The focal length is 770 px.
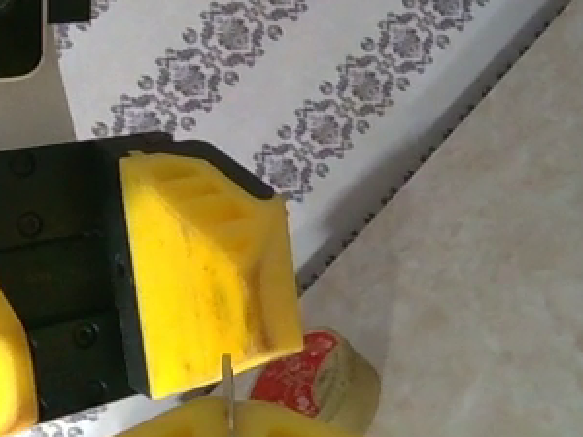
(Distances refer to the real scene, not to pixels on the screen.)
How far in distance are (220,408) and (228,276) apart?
50mm

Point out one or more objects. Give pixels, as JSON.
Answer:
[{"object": "key", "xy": [226, 377]}]

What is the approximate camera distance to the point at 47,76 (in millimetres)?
191

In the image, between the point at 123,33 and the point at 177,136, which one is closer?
the point at 123,33

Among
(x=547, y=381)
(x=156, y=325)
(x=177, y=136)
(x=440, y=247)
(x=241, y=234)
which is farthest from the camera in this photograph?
(x=177, y=136)

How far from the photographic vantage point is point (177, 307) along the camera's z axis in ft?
0.52

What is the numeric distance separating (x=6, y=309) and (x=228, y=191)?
61 mm

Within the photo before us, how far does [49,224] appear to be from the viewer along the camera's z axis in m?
0.19

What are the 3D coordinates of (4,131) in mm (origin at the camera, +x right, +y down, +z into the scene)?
(-73, -22, 189)

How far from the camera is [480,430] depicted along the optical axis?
48.0 centimetres

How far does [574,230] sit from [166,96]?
36.8 cm

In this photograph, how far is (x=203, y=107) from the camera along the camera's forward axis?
28.14 inches

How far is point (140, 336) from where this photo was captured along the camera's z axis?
18.1 centimetres

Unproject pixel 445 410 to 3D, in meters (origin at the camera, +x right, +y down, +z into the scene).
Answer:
(0.097, 0.121, 0.509)

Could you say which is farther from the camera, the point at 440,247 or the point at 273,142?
the point at 273,142

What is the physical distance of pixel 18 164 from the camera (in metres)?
0.18

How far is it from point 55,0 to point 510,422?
381 mm

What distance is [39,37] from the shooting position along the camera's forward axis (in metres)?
0.18
